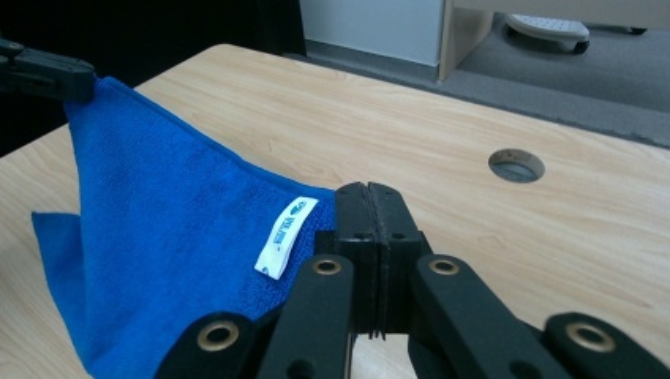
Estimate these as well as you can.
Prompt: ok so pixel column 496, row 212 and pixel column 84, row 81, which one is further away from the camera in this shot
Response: pixel column 496, row 212

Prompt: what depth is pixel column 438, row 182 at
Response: about 32.7 cm

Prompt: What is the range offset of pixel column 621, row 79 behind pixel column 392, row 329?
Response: about 130.5 cm

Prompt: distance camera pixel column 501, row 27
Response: about 184.1 cm

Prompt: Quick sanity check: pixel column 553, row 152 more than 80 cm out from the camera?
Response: nope

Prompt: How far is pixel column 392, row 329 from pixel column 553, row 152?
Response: about 33.4 cm

